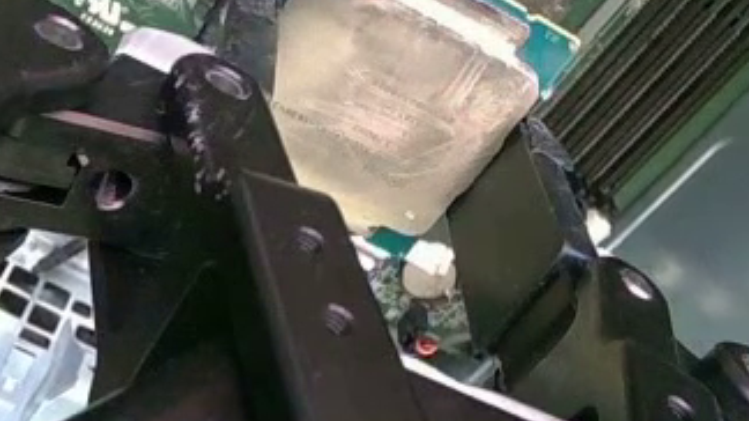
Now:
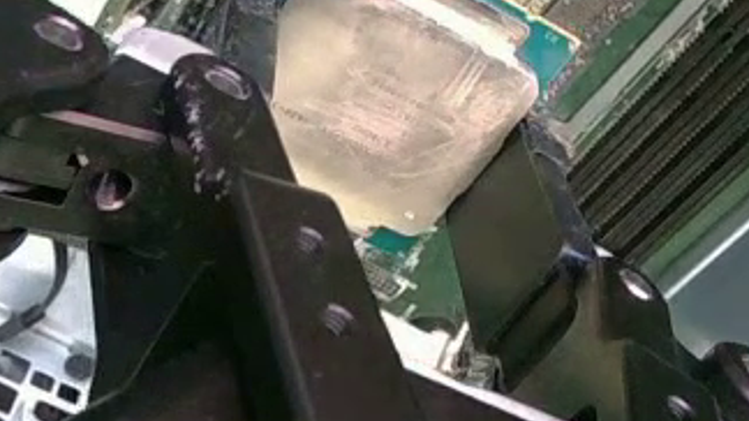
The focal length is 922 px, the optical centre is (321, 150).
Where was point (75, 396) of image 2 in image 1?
hidden
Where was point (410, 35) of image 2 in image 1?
moved
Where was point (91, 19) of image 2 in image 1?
out of view
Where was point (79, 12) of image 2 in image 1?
out of view
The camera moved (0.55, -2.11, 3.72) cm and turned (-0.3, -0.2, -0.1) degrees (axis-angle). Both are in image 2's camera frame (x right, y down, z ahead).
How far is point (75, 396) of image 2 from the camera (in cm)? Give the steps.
In image 1: hidden, so can't triangulate
Depth by eye ≈ 32.1 cm
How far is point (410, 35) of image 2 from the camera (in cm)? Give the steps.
In image 1: it moved, so can't triangulate
Depth by eye ≈ 13.9 cm
